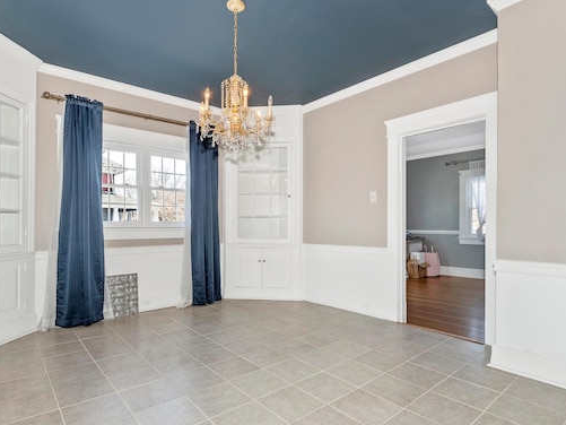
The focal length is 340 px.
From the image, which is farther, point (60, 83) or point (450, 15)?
point (60, 83)

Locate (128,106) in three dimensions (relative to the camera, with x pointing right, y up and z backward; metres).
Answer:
(-1.97, 1.33, -4.37)

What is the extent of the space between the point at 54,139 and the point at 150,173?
3.74 ft

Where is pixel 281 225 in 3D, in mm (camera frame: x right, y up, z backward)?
(-26, -211, -5245)

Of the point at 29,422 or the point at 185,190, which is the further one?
the point at 185,190

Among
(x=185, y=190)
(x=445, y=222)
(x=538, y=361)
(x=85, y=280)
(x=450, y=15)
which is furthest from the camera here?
(x=445, y=222)

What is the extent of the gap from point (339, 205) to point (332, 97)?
146 centimetres

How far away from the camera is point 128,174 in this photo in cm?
439

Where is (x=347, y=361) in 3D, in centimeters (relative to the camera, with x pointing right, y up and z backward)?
(53, -125, -282)

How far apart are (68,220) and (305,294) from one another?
3238 mm

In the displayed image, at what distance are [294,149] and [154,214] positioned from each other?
2.24 meters

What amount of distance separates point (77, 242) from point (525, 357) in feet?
14.1

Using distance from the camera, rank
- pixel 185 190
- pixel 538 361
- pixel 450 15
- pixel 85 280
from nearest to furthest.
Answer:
pixel 538 361 < pixel 450 15 < pixel 85 280 < pixel 185 190

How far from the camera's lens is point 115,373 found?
250 centimetres

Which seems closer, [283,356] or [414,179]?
[283,356]

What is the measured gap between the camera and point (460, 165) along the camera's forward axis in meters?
7.89

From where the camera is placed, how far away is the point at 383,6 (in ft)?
9.56

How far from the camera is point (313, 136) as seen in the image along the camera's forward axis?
5118 mm

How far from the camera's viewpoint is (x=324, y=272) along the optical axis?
4.83m

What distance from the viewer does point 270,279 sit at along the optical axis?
5099 millimetres

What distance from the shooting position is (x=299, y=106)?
206 inches

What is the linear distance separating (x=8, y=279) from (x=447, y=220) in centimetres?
805

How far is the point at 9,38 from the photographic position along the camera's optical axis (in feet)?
10.7
